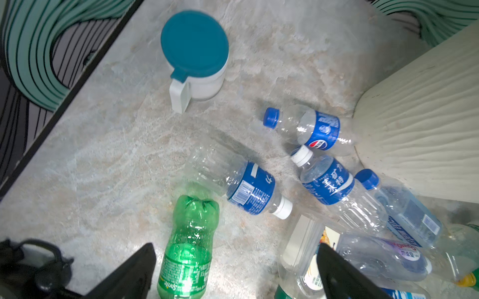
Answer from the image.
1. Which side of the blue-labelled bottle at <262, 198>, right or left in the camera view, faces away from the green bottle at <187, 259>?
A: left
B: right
B
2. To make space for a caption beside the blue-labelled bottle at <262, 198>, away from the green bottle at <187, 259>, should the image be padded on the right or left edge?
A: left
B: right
B
